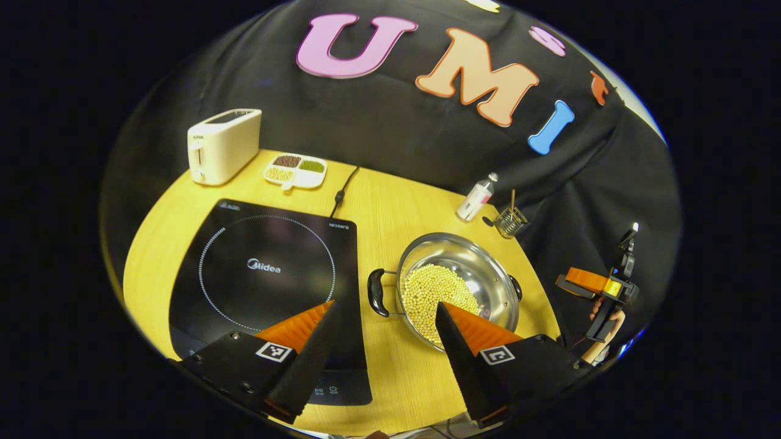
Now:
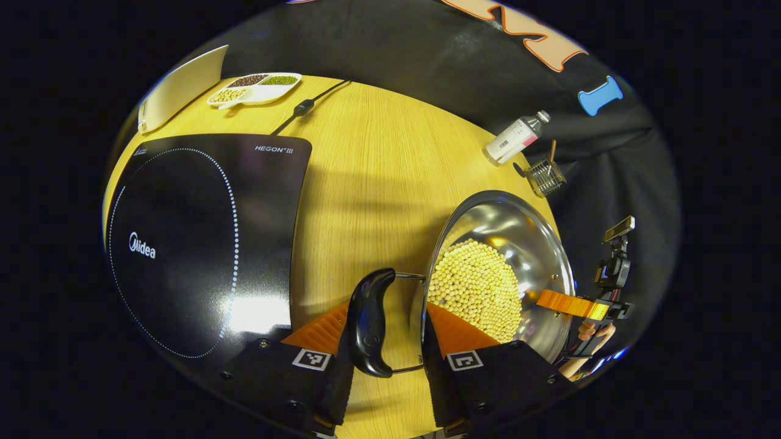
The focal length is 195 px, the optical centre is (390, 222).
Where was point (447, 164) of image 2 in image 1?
[428, 228]
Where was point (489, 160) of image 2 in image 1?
[459, 219]
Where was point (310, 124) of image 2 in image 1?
[344, 207]
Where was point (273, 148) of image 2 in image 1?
[338, 225]
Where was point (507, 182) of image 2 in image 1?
[475, 233]
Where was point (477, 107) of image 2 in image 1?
[449, 179]
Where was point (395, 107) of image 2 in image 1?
[391, 190]
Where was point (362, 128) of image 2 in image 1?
[373, 209]
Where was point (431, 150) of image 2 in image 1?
[417, 220]
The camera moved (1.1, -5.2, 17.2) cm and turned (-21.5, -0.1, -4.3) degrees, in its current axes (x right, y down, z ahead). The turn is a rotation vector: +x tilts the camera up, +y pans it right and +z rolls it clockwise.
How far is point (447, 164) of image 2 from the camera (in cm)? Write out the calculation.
Match in image 1: (428, 228)
Lens distortion: too large to triangulate
Depth by eye ≈ 29.6 cm
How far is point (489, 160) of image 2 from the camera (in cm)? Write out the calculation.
Match in image 1: (459, 219)
Lens distortion: too large to triangulate
Depth by eye ≈ 36.8 cm
